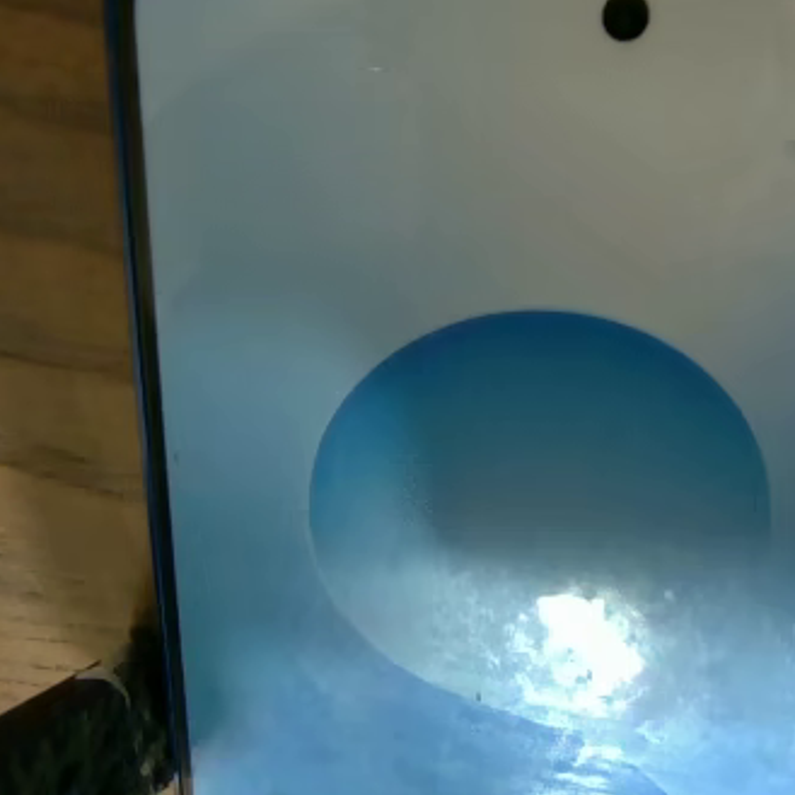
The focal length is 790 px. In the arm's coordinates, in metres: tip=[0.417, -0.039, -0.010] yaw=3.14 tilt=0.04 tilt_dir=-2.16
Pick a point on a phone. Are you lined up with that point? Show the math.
Phone: pixel (598, 247)
Going straight down, the gripper lands at: (508, 699)
Offset right in the image ≈ 0.007 m
Offset up in the image ≈ 0.056 m
Image right, in the arm's axes = (cos(yaw), sin(yaw)) = (cos(3.14), sin(3.14)) = (-1.000, 0.002)
Image up, in the arm's axes = (-sin(yaw), cos(yaw)) = (-0.002, -1.000)
Move = offset right × image right + offset up × image up = 0.007 × (-1.000, 0.002) + 0.056 × (-0.002, -1.000) = (-0.007, -0.056) m
New position = tip + move = (0.417, -0.039) + (-0.007, -0.056) = (0.410, -0.095) m
Distance to move = √((-0.007)² + (-0.056)²) = 0.056 m
Lined up (within 0.02 m)? 0.056 ≥ 0.02, so no
